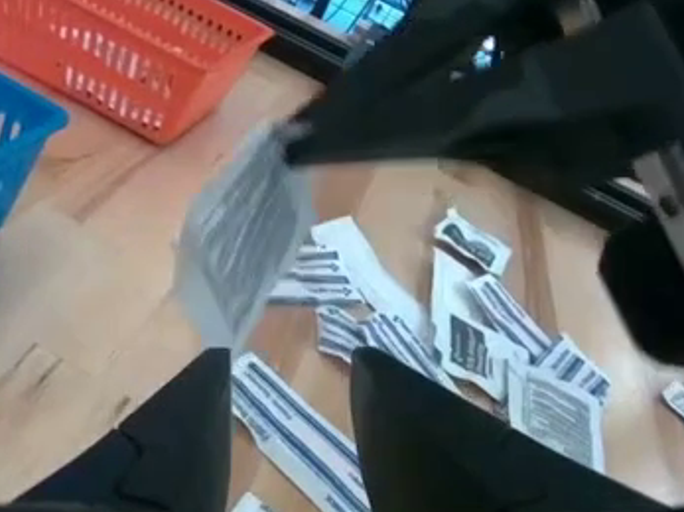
camera-to-point (71, 491) distance ... 5.7 cm
est. distance point (401, 245) to point (71, 491) ... 33.0 cm
point (271, 414) distance from point (665, 178) ... 14.4 cm
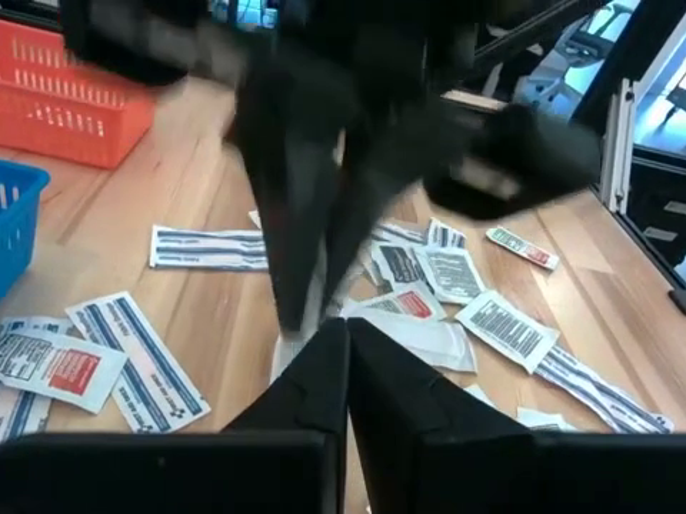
camera-to-point (245, 202) distance ... 35.7 cm
est. distance point (393, 350) to point (252, 309) ... 19.7 cm
point (245, 202) distance from point (673, 129) ... 427.2 cm
